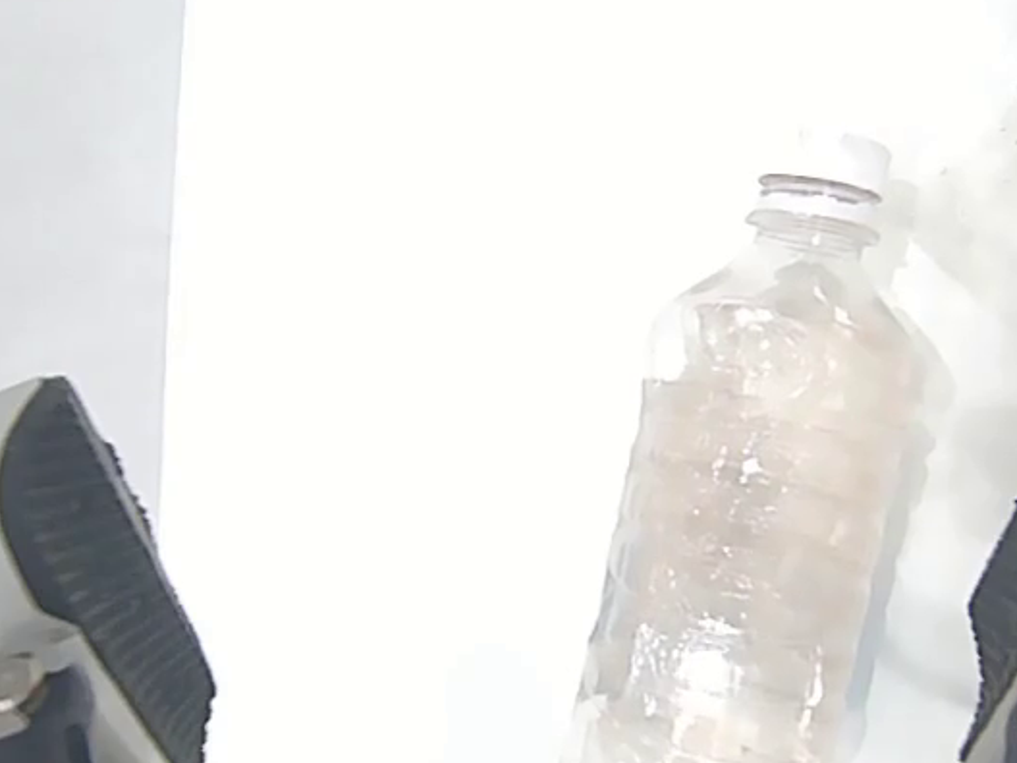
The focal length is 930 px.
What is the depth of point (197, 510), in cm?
33.6
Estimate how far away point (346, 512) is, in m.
0.313
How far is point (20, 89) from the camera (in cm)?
117.5
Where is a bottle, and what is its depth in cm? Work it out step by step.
Pixel: (774, 435)
Edges: (625, 486), (882, 540)
Size in the image = √((882 - 625)² + (540 - 486)²) = 263 px
True size ≈ 6.3 cm
Depth = focal length · true size / size in the image = 930 · 6.3 / 263 = 22.3 cm
